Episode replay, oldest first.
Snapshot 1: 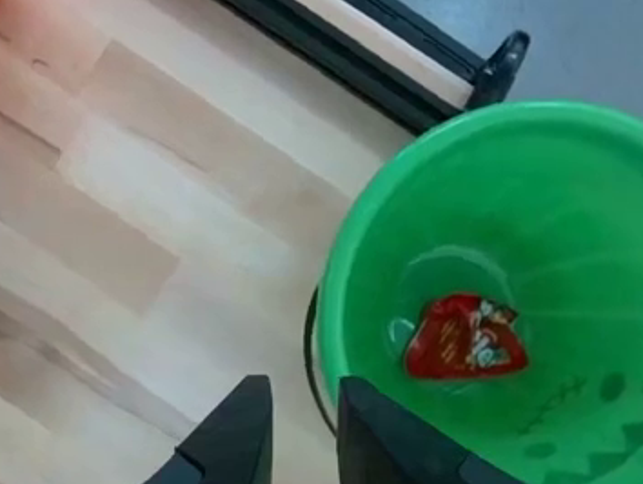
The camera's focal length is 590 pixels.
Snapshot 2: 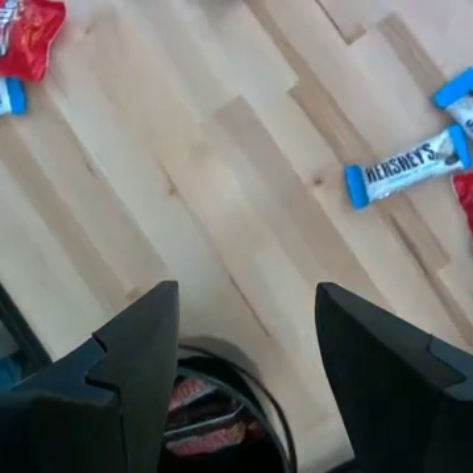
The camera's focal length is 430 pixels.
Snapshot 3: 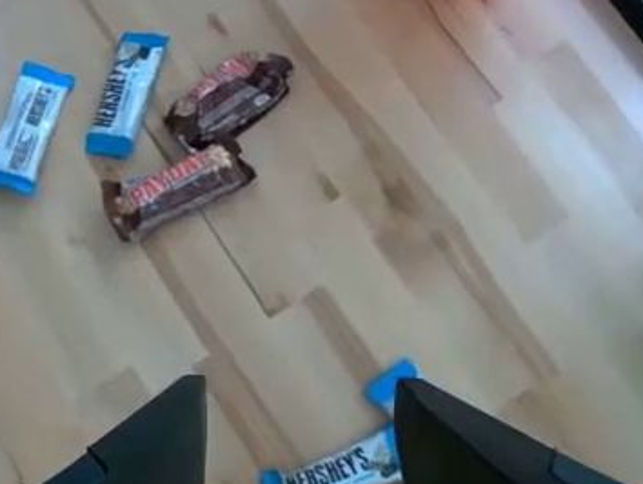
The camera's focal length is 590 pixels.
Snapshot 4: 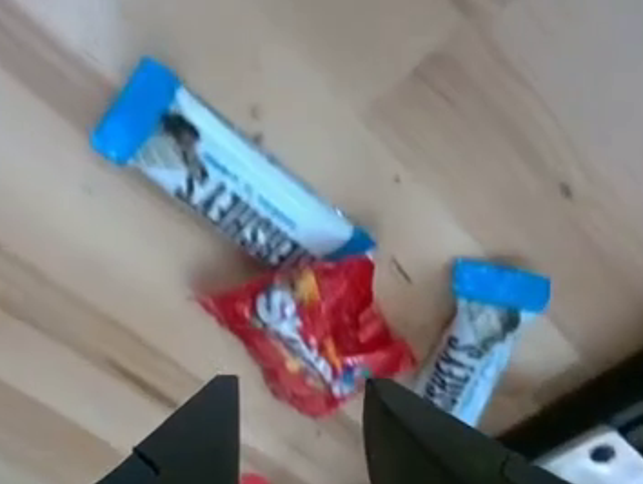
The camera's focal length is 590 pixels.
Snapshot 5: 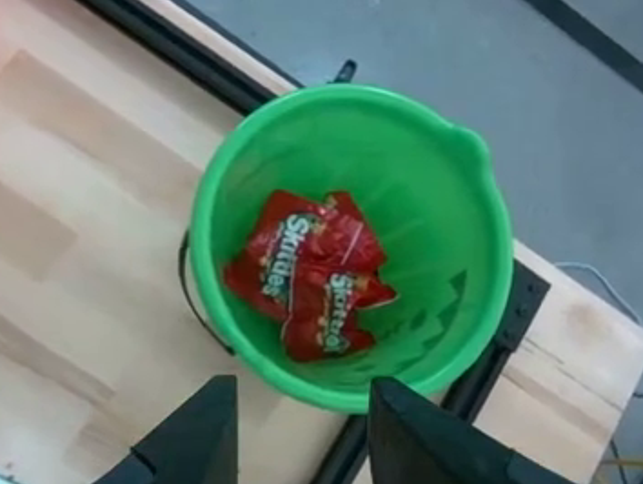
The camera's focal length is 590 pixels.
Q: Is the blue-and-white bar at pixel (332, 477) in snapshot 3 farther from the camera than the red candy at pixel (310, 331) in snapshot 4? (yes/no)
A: Yes.
